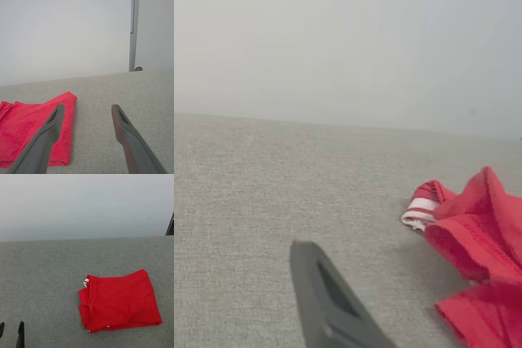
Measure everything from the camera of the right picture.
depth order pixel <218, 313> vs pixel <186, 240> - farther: Pixel <186, 240>
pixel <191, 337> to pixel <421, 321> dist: 129 millimetres
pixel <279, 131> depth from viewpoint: 444 millimetres
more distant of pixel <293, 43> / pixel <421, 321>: Pixel <293, 43>
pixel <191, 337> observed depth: 222 millimetres
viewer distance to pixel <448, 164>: 456 millimetres
